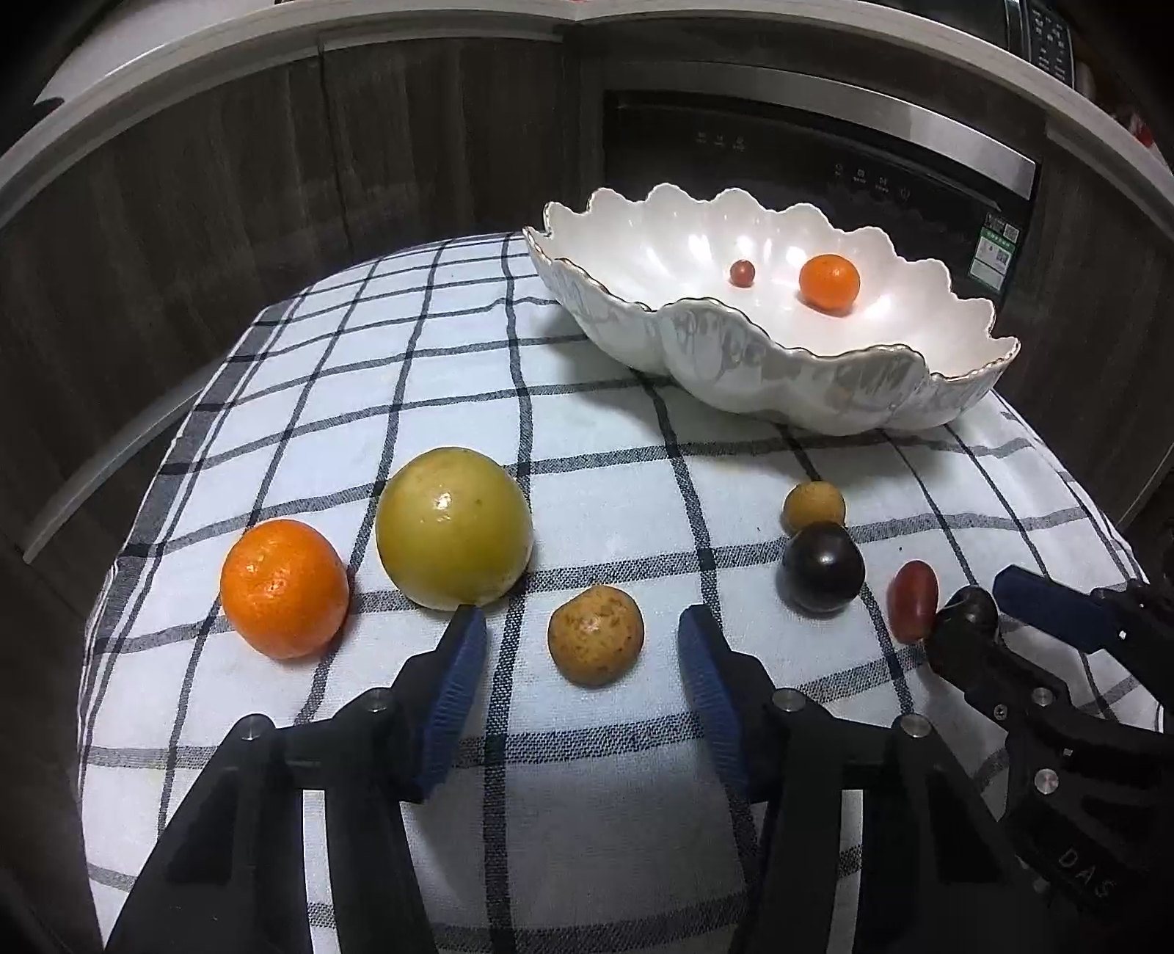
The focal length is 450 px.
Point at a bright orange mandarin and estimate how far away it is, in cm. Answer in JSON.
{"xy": [285, 587], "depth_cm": 10.6}
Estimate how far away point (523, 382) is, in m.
0.219
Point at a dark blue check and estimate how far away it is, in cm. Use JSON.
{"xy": [608, 807], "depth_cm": 9.4}
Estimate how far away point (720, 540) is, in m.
0.154
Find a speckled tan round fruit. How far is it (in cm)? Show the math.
Pixel: (596, 635)
Opposite edges: (555, 665), (640, 610)
Apparent size = sqrt((640 - 555)**2 + (665 - 610)**2) = 101 px
Real size ~ 2.6 cm
Distance from the camera = focal length * real size / apparent size = 450 * 2.6 / 101 = 11.6 cm
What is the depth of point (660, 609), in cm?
13.6
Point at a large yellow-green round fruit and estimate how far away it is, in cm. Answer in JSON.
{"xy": [453, 529], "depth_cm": 11.4}
